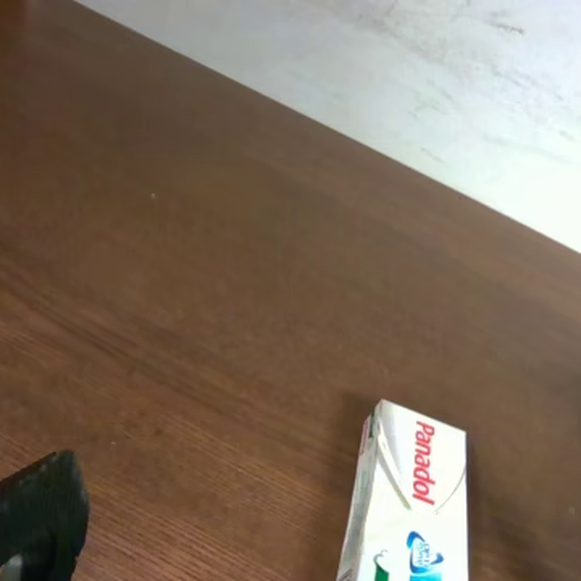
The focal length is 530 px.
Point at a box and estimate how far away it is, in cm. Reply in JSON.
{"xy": [404, 543], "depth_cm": 22.3}
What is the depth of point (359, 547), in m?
0.218
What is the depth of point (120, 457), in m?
0.235
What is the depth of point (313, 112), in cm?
60.7
